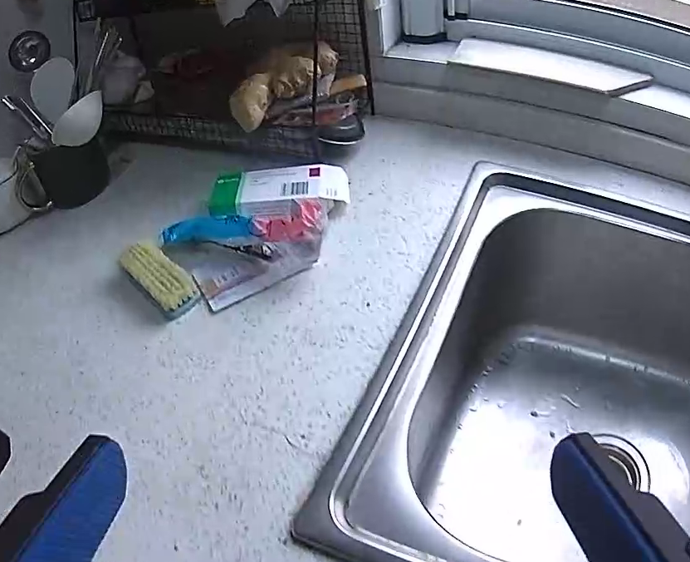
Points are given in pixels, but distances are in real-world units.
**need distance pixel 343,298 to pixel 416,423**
11.6 centimetres.

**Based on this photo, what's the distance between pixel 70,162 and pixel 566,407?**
60.8 centimetres.

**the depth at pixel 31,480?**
29.6 centimetres.

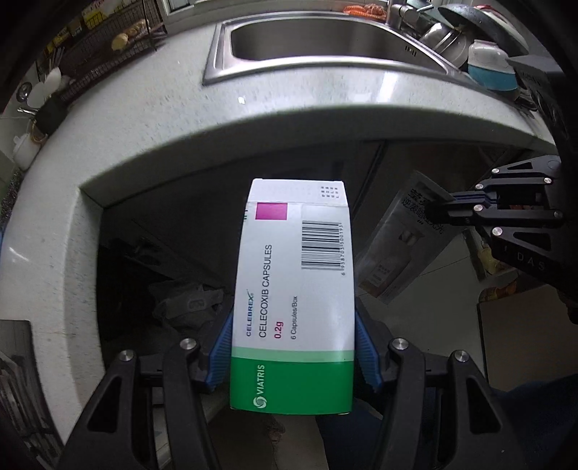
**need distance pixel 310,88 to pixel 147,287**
53.3 centimetres.

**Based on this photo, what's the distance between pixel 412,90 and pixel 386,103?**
4.8 centimetres.

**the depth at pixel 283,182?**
11.2 centimetres.

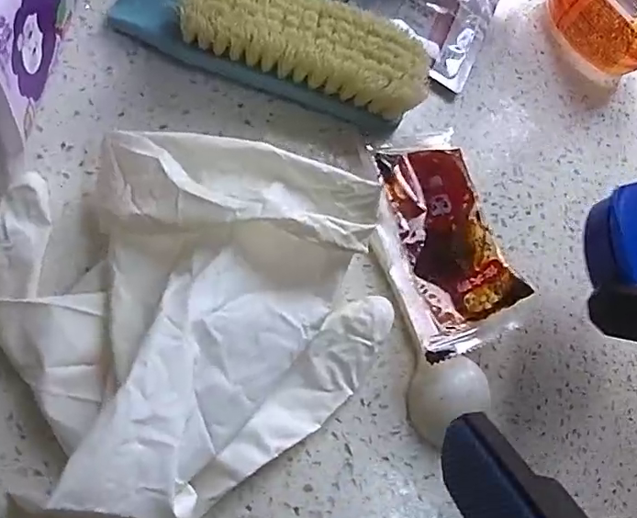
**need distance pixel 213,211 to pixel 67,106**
8.8 centimetres.

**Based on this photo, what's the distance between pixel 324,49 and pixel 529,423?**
16.6 centimetres.

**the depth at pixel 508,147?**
25.0 centimetres.

